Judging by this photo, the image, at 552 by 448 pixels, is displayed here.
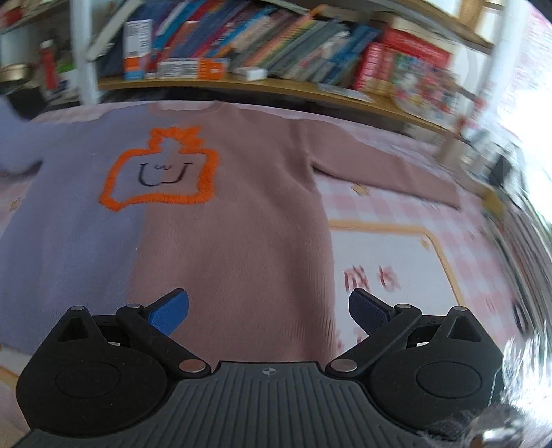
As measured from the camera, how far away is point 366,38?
43.3 cm

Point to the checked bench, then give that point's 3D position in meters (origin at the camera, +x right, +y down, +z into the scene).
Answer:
(397, 214), at (0.170, -0.021, 0.309)

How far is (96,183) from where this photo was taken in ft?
0.845

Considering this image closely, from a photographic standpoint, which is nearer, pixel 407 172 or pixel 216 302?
pixel 216 302

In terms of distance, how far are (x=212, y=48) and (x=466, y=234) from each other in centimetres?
61.6

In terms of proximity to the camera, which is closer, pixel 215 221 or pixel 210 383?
pixel 210 383

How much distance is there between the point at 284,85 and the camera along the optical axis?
0.498 meters

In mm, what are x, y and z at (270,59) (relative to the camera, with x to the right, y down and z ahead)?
(7, -386, 491)

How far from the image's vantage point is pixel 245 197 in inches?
10.59

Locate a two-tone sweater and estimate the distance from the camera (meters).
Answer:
(221, 221), 0.238 meters

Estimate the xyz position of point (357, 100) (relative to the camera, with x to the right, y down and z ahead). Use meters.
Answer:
(0.200, -0.291, 0.502)

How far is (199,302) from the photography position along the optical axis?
18.3cm

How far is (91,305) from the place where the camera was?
0.162 meters

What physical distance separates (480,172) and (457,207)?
157 millimetres

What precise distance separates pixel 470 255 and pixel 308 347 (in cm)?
27.8

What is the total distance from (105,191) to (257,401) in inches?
11.22

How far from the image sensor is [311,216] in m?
0.265

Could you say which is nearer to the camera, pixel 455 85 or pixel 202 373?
pixel 202 373

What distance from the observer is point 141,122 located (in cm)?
36.3
